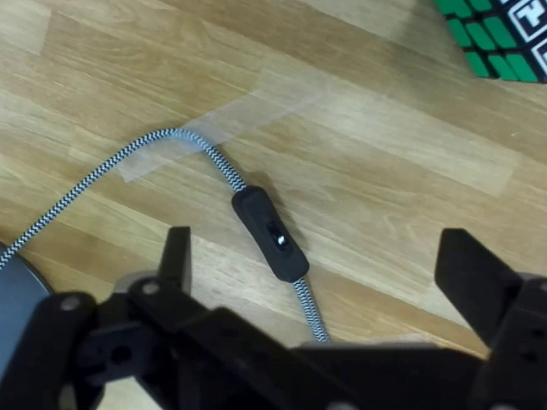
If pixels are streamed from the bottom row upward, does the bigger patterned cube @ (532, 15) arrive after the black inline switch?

yes

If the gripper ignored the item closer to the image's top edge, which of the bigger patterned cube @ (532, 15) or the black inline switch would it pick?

the black inline switch

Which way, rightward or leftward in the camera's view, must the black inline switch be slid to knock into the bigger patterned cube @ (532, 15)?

rightward

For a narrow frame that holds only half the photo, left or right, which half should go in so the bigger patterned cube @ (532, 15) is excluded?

left

